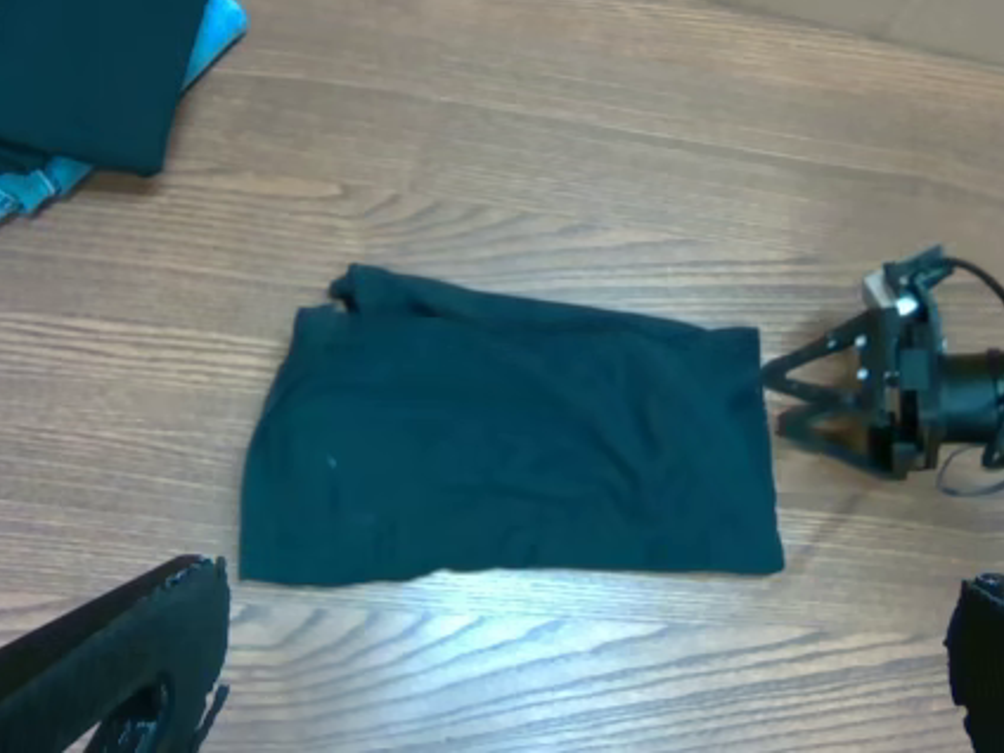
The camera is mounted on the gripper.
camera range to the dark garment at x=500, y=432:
500 millimeters
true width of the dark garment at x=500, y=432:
180 millimeters
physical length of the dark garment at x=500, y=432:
335 millimeters
